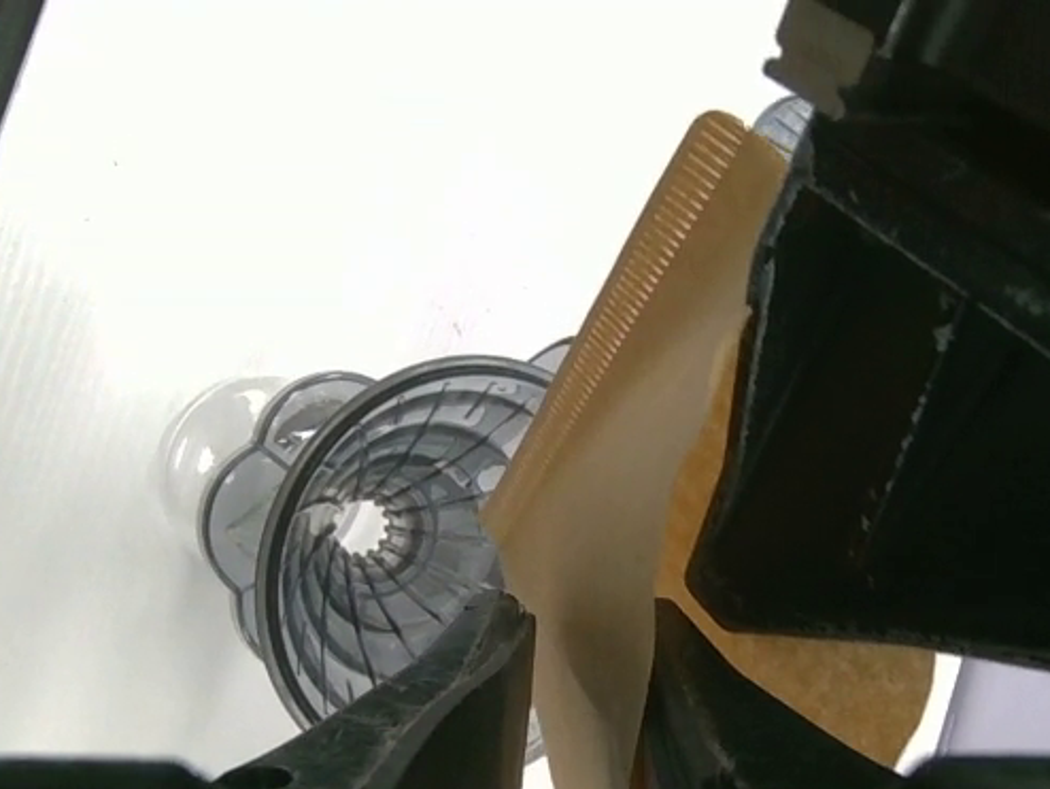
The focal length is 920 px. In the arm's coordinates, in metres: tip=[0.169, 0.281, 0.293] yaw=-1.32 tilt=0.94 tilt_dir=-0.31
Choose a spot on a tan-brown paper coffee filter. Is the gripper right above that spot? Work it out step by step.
Tan-brown paper coffee filter: at (594, 511)
Spot straight below the gripper: (575, 618)
Error right in the picture: about 0.004 m
Error up in the picture: about 0.016 m
Picture right, in the arm's axes = (cos(yaw), sin(yaw)) = (cos(-1.32), sin(-1.32)) = (0.248, -0.969)
Picture up, in the arm's axes = (-sin(yaw), cos(yaw)) = (0.969, 0.248)
Move = error right * picture right + error up * picture up = 0.004 * (0.248, -0.969) + 0.016 * (0.969, 0.248) = (0.016, 0.000) m
Target = tip + move = (0.169, 0.281) + (0.016, 0.000) = (0.185, 0.281) m
Length of the move = sqrt(0.016^2 + 0.000^2) = 0.016 m
Lined up (within 0.02 m)? 0.016 < 0.02, so yes
